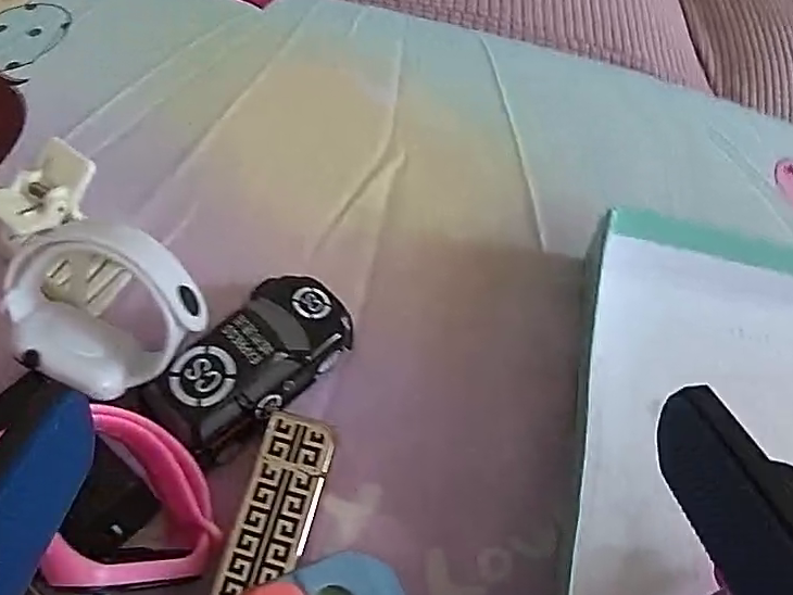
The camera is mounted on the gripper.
[request] From the camera's view, which side of the white clip-on gadget located at x=93, y=290 faces away from the black toy car located at x=256, y=355, right or left, so a sideways reach there won't hit the black toy car located at x=256, y=355?
[reply] left
[request] For a person facing the camera, which one is on their right, the gold patterned lighter located at x=262, y=540 or the white clip-on gadget located at x=93, y=290?
[reply] the white clip-on gadget
[request] Treated as a south-up map, would the white clip-on gadget located at x=93, y=290 lie to the south of the gold patterned lighter located at x=262, y=540?
[reply] yes
[request] Would lifting the gold patterned lighter located at x=262, y=540 straight up in the picture leave it on the right side of the image?
[reply] no
